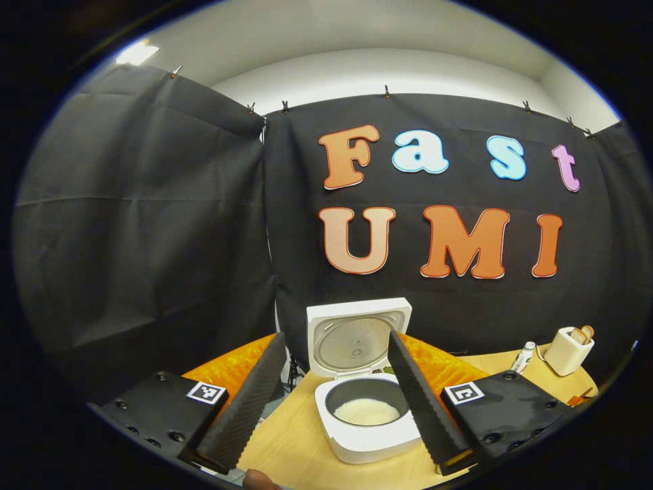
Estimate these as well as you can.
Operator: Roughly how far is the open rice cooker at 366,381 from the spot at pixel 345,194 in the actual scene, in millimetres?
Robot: ~807 mm
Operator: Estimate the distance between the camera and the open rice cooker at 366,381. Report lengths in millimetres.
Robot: ~478 mm
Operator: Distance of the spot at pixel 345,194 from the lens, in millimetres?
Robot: ~922 mm
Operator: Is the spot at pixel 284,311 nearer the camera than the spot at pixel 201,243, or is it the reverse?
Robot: the spot at pixel 201,243
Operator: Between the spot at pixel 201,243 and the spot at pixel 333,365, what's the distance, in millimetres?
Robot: ~651 mm
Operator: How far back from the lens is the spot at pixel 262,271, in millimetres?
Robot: ~1058 mm
